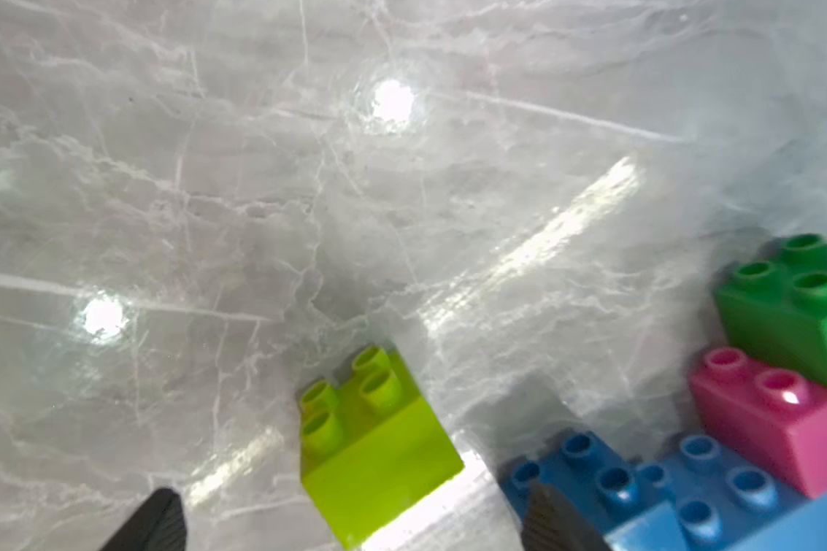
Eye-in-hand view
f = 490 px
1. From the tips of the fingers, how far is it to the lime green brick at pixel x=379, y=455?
15mm
